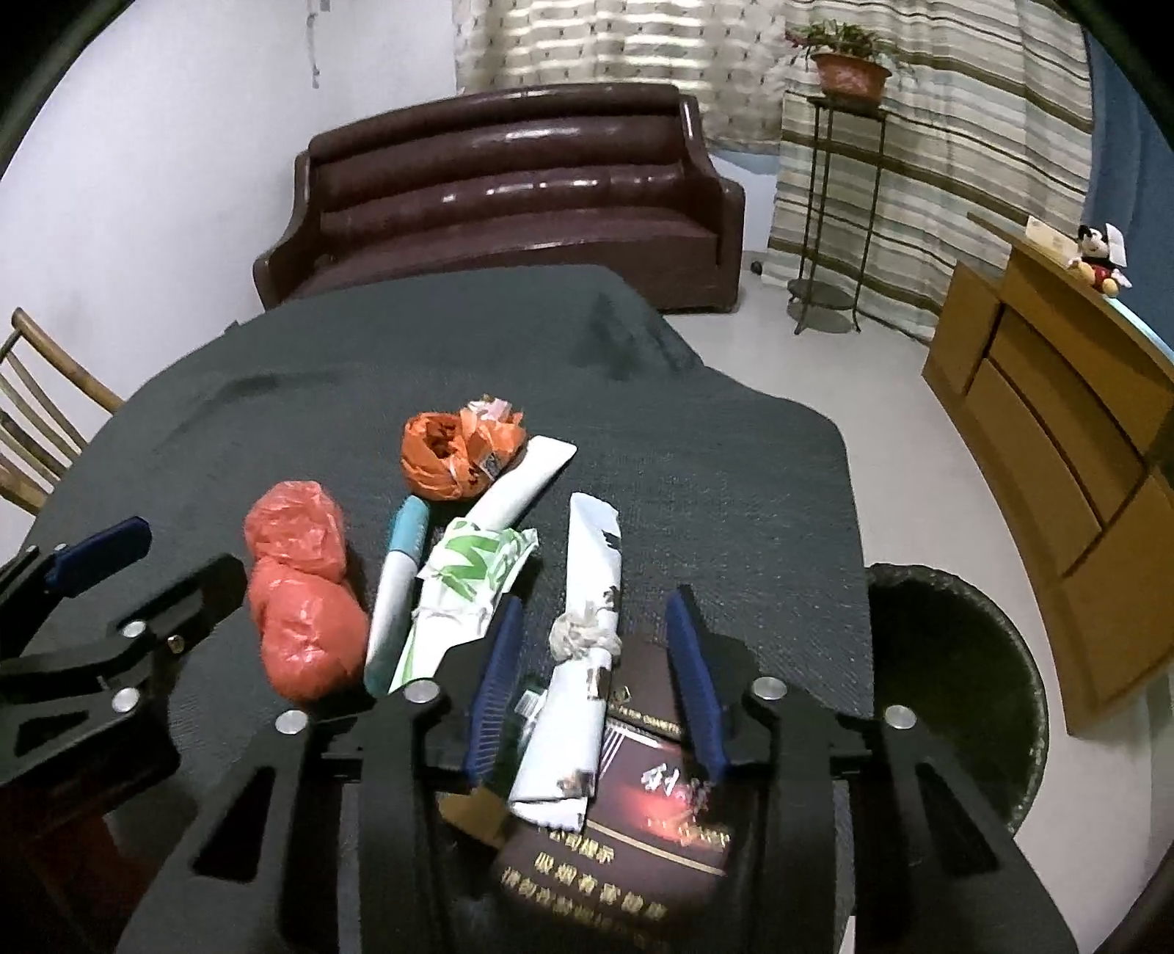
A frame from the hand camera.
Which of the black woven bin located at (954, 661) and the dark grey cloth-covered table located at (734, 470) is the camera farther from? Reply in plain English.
Between the black woven bin located at (954, 661) and the dark grey cloth-covered table located at (734, 470), the more distant from the lens is the black woven bin.
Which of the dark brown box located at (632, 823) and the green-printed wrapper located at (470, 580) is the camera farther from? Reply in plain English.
Between the dark brown box located at (632, 823) and the green-printed wrapper located at (470, 580), the more distant from the lens is the green-printed wrapper.
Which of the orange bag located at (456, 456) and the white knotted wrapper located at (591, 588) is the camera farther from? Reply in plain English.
Between the orange bag located at (456, 456) and the white knotted wrapper located at (591, 588), the more distant from the lens is the orange bag.
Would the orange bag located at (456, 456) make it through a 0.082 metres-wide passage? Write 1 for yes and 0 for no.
1
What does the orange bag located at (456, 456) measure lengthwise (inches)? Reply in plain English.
Lengthwise, the orange bag located at (456, 456) comes in at around 2.3 inches.
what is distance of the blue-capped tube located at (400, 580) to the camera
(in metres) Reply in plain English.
Relative to the camera, the blue-capped tube located at (400, 580) sits at a depth of 0.152 metres.
